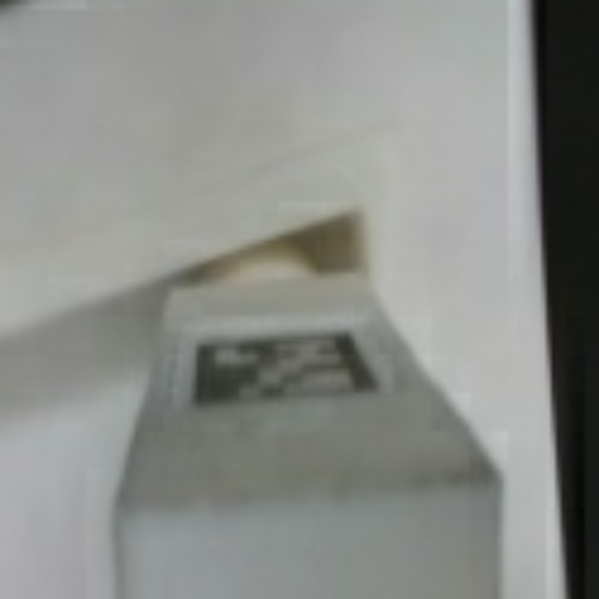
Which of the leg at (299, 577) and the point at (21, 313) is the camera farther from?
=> point at (21, 313)
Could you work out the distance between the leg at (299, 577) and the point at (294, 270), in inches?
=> 2.7
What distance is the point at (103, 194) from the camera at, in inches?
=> 4.6
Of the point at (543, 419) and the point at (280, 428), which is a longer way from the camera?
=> point at (543, 419)
